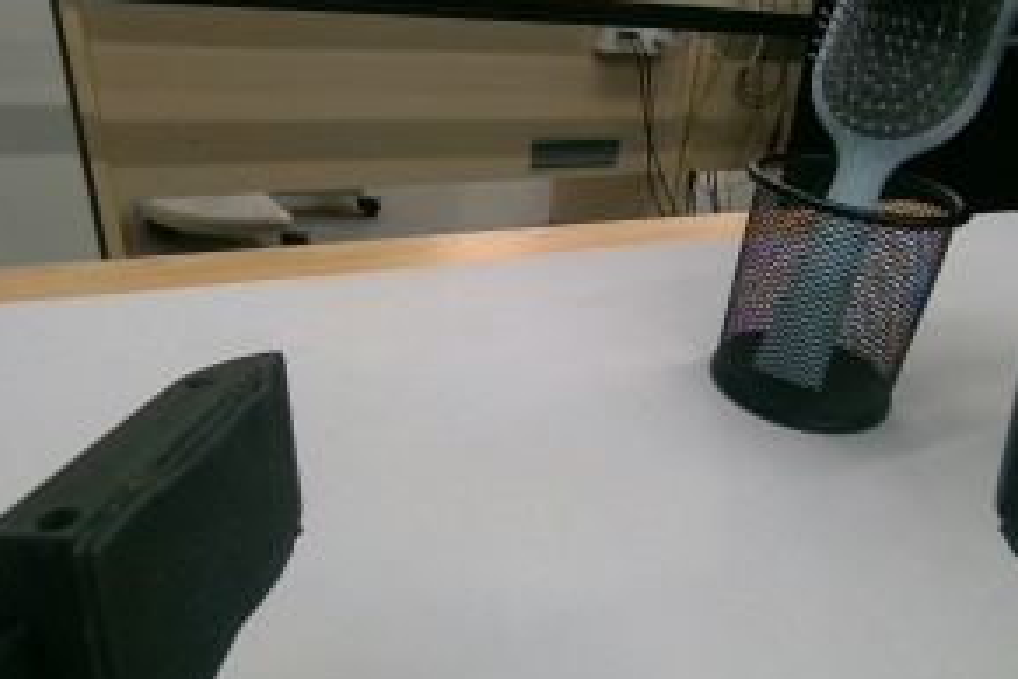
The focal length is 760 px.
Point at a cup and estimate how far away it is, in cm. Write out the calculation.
Position in the image: (837, 260)
Opposite edges: (737, 276), (918, 315)
Span in the image = sqrt((918 - 737)**2 + (315 - 276)**2) = 185 px
Actual span ~ 7.4 cm
Distance = focal length * actual span / span in the image = 760 * 7.4 / 185 = 30.4 cm
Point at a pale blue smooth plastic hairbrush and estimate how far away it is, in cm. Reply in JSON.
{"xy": [904, 57], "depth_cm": 30.6}
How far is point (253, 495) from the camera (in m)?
0.08
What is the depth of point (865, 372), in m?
0.31
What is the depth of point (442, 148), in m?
1.49
